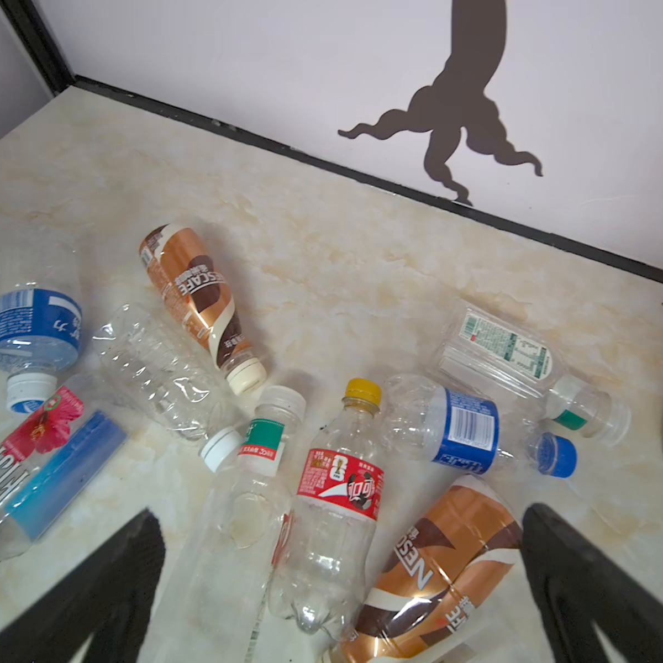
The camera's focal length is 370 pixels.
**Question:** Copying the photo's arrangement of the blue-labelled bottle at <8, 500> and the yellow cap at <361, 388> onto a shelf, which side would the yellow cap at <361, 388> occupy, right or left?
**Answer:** right

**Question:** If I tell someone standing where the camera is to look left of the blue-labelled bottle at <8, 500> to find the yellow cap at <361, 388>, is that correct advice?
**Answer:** no

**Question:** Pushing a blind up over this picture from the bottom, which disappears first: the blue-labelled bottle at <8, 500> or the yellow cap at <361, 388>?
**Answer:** the blue-labelled bottle

